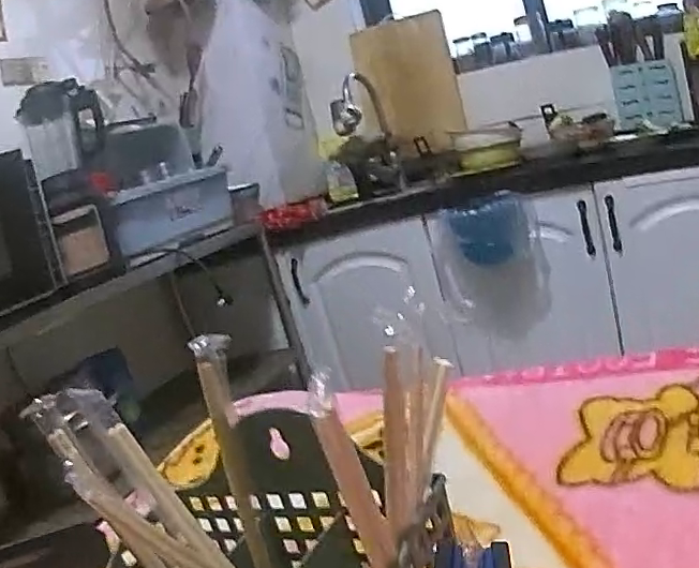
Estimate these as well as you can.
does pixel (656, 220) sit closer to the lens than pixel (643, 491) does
no
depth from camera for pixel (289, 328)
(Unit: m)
I'd say 1.79 m.
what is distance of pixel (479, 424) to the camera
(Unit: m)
I'd say 0.62 m.
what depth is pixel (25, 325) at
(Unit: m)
1.03 m, roughly.
